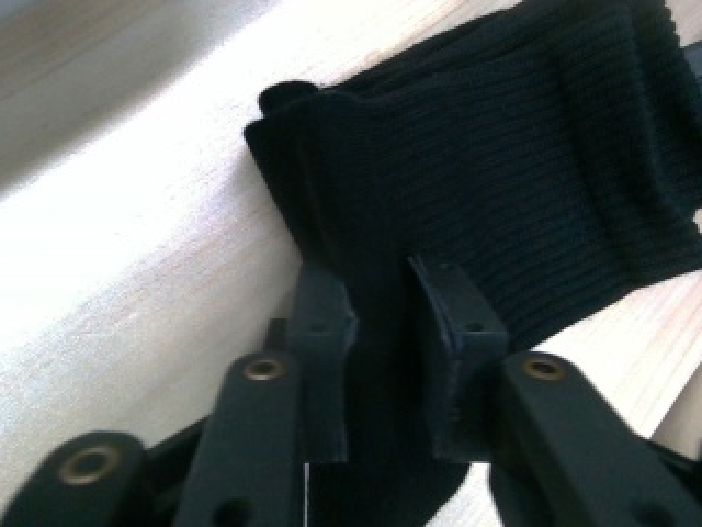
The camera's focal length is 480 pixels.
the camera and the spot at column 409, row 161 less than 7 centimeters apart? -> no
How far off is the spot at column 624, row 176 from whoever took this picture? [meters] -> Maybe 0.120 meters.
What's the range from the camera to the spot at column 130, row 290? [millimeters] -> 105 millimeters.
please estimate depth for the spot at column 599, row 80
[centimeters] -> Around 11.9 centimeters.
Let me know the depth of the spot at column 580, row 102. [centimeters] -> 11.5 centimeters or so.
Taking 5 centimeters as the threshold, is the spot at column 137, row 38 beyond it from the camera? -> yes
